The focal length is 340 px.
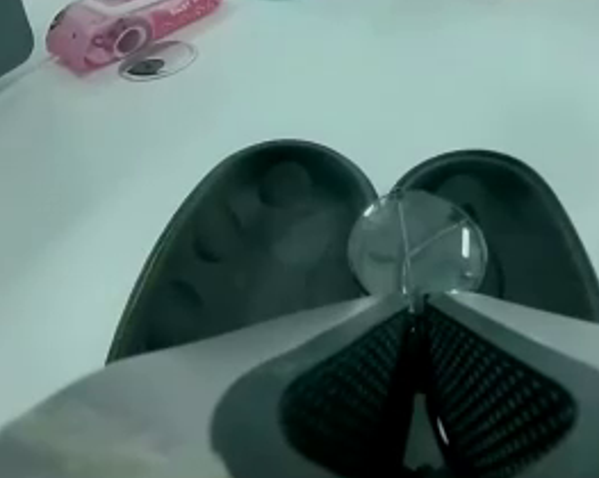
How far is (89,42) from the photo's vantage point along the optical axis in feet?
0.808

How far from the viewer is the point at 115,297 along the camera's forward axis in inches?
6.26

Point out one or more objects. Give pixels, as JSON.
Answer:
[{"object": "glasses", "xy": [413, 244]}]

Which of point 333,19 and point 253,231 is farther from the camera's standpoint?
point 333,19

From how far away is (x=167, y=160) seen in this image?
20.2cm

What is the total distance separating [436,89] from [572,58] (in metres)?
0.175

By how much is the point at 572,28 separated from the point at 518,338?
41.6cm

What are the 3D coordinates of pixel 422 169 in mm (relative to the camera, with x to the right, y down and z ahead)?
(52, -28, 138)

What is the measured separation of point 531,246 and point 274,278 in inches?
3.96

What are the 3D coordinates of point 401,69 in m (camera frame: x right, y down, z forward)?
(0.075, -0.129, 0.234)

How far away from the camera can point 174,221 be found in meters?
0.125

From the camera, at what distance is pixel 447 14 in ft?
0.946

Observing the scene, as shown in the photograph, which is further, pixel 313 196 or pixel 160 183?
pixel 160 183

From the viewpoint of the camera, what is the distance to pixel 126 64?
0.879ft

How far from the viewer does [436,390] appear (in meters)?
0.110

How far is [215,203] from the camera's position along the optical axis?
0.137m

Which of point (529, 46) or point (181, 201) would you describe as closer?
point (181, 201)

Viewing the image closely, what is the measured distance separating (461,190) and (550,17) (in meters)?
0.367
